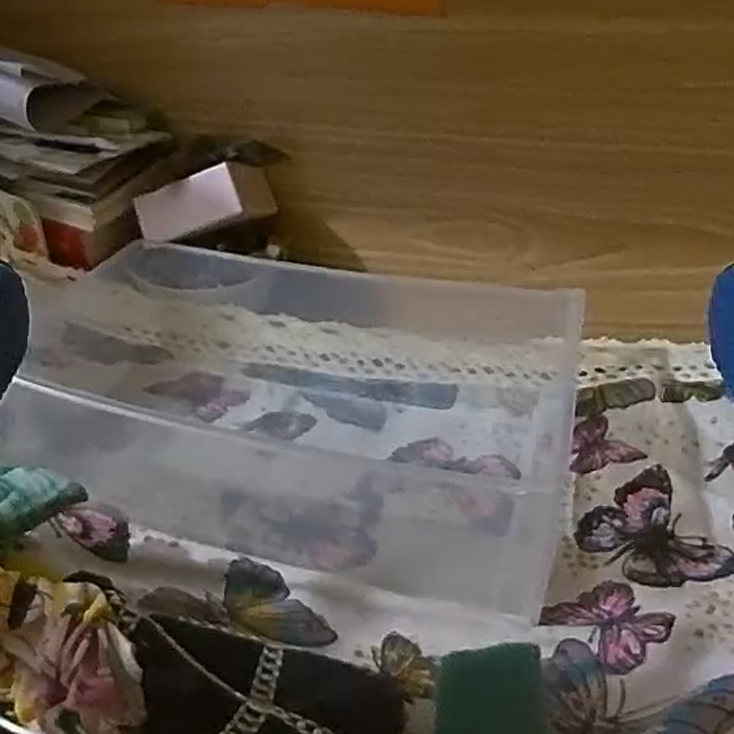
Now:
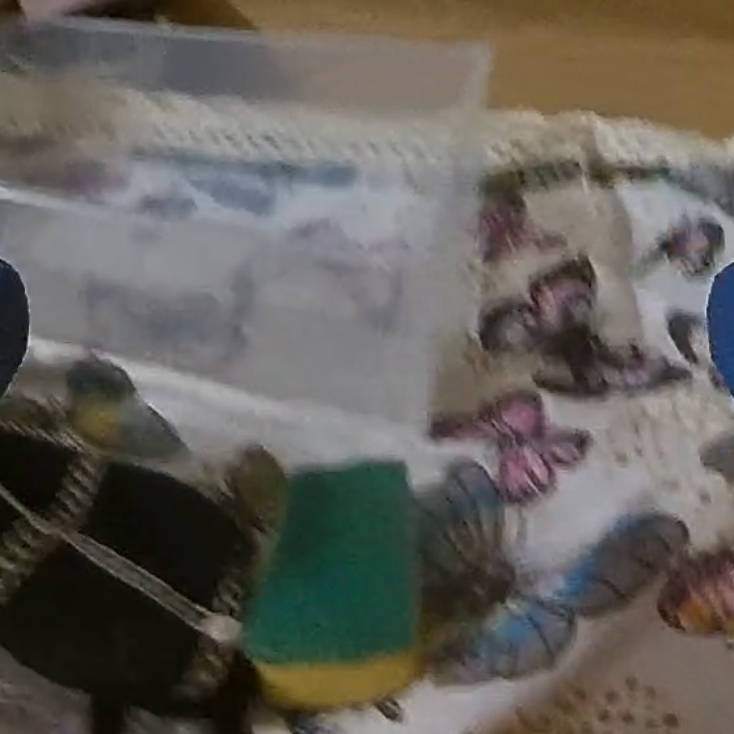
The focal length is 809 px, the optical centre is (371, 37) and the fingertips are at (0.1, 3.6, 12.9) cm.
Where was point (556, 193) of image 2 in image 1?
[633, 410]
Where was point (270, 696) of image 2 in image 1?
out of view
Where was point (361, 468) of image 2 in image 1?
[501, 649]
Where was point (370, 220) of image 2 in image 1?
[471, 436]
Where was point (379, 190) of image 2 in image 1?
[476, 409]
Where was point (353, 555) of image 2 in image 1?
[500, 715]
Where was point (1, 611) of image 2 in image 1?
out of view
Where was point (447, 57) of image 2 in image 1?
[541, 298]
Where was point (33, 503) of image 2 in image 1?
[238, 687]
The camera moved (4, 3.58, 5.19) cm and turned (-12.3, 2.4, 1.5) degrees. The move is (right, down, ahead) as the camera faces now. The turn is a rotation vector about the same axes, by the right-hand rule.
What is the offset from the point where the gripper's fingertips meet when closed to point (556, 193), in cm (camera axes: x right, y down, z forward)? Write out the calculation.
In image 1: (633, 410)
Lens distortion: too large to triangulate
Depth ≈ 37.8 cm
Right of the camera ≈ 8.9 cm
Down from the camera ≈ 7.5 cm
Offset = (right, down, depth) - fingertips = (8.9, 7.5, 37.8) - (0.1, 3.6, 12.9) = (8.8, 3.9, 24.9) cm
Between the fingers? no
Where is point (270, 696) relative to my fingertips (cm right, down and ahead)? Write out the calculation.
In image 1: out of view, so can't triangulate
Depth ≈ 14.3 cm
Right of the camera ≈ -2.4 cm
Down from the camera ≈ 15.6 cm
Offset = (right, down, depth) - fingertips = (-2.4, 15.6, 14.3) - (0.1, 3.6, 12.9) = (-2.5, 12.0, 1.4) cm
Between the fingers? no
